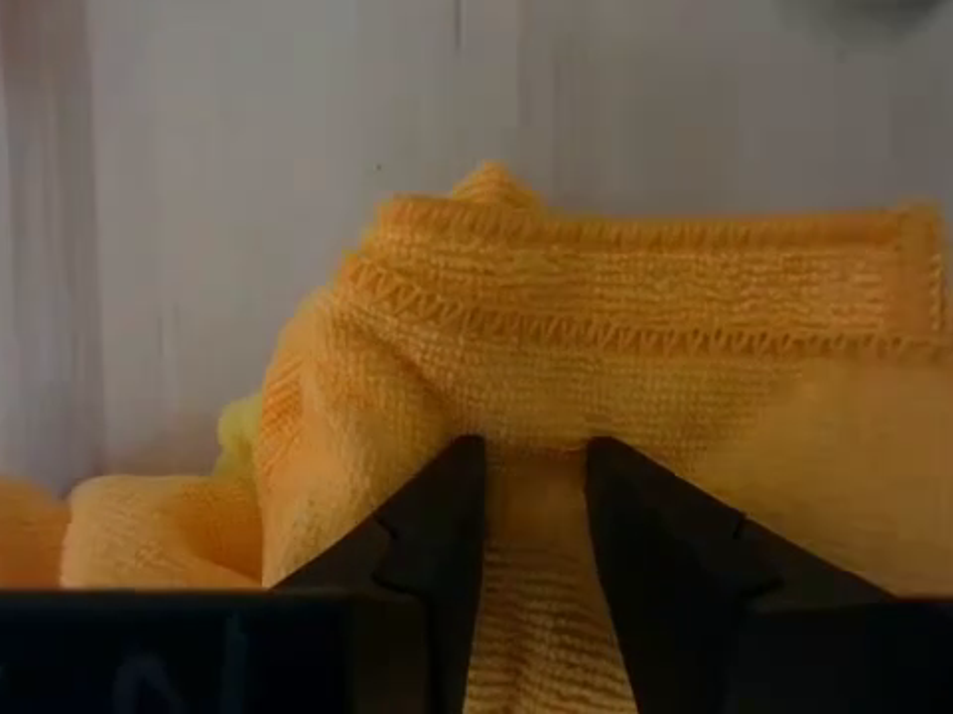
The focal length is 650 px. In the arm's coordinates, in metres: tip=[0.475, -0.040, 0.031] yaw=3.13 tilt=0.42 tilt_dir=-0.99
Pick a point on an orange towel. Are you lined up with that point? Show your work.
Orange towel: pixel (644, 338)
Where the gripper would land: (548, 474)
Offset right in the picture ≈ 0.016 m
Offset up in the picture ≈ 0.022 m
Picture right, in the arm's axes = (cos(yaw), sin(yaw)) = (cos(3.13), sin(3.13)) = (-1.000, 0.012)
Picture up, in the arm's axes = (-sin(yaw), cos(yaw)) = (-0.012, -1.000)
Move = offset right × picture right + offset up × picture up = 0.016 × (-1.000, 0.012) + 0.022 × (-0.012, -1.000) = (-0.016, -0.022) m
New position = tip + move = (0.475, -0.040) + (-0.016, -0.022) = (0.459, -0.062) m
Length of the move = √((-0.016)² + (-0.022)²) = 0.027 m
Lined up (within 0.02 m)? 0.027 ≥ 0.02, so no
